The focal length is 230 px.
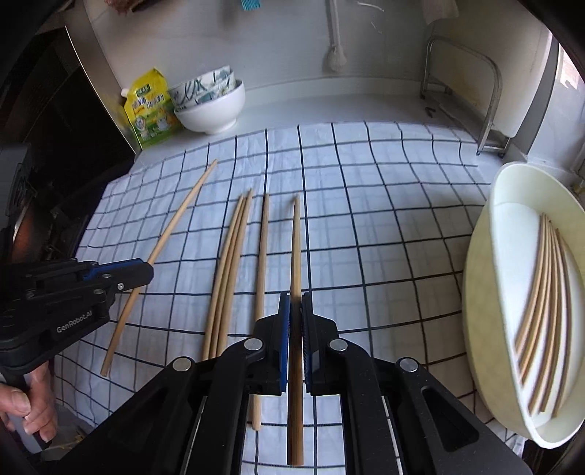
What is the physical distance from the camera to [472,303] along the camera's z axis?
0.126 m

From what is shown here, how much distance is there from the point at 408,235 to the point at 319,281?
101 mm

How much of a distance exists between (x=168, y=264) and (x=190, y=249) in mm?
33

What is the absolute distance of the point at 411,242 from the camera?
19.9 centimetres

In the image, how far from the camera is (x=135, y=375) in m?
0.167

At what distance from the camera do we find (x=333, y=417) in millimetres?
136

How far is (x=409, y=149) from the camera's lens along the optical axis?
0.256 meters

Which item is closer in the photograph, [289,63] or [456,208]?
[456,208]

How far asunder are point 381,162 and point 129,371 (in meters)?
0.392

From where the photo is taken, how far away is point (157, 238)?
0.253m

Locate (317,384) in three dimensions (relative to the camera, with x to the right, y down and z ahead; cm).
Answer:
(0.8, 4.5, 6.5)

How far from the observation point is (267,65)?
0.330 meters

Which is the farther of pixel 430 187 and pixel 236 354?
pixel 430 187

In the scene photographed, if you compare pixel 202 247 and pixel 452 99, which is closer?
pixel 202 247

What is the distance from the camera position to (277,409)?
0.478ft

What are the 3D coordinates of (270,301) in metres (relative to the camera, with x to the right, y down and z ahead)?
(-0.020, 0.045, 0.193)

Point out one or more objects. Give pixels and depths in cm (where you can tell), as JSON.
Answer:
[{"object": "yellow pouch", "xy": [150, 110], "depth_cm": 35.0}, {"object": "cream oval tray", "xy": [486, 292]}, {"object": "metal rack", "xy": [497, 91]}]

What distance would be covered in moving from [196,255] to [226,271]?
0.048 metres
